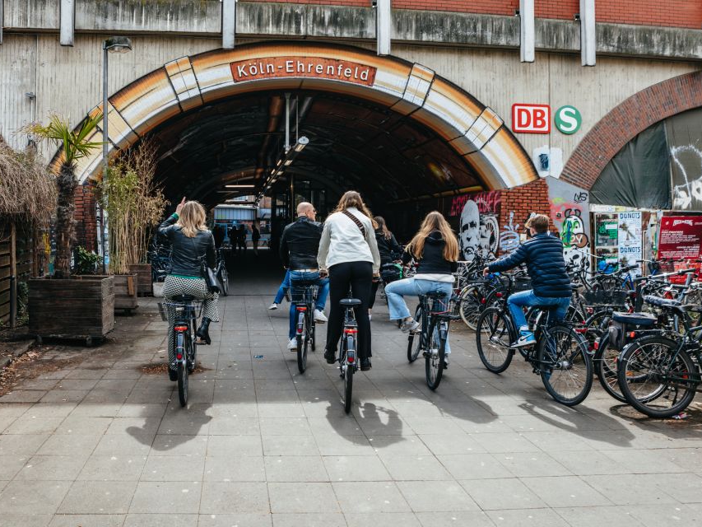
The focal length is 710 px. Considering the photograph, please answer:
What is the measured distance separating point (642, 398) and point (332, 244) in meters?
3.02

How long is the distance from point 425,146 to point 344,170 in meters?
9.49

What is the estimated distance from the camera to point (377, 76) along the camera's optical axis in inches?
533

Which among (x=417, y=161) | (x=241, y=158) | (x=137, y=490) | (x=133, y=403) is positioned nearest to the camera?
(x=137, y=490)

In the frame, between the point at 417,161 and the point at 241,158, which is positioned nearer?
the point at 417,161

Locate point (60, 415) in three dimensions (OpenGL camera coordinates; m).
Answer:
(-2.34, -1.22, -5.72)

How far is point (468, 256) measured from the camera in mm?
15496

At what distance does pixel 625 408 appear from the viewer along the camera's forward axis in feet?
20.6

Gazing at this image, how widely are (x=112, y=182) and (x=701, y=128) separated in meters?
12.0

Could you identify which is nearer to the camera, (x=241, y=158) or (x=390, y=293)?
(x=390, y=293)

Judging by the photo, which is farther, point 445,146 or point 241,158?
point 241,158

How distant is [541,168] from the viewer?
1411 cm

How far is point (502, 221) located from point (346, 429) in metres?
9.63

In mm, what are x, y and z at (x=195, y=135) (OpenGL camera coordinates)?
(-4011, 3301, -18280)

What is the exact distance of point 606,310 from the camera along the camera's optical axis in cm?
741

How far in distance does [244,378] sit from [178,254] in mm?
1467

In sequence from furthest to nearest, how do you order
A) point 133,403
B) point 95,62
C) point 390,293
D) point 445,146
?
point 445,146 → point 95,62 → point 390,293 → point 133,403

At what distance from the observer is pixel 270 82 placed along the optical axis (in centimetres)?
1343

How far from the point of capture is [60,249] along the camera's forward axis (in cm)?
896

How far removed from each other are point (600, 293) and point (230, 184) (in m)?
27.3

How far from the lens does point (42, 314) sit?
852 centimetres

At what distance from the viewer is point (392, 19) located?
13.3 m

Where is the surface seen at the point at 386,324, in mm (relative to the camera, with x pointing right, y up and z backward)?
(563, -974, -11229)
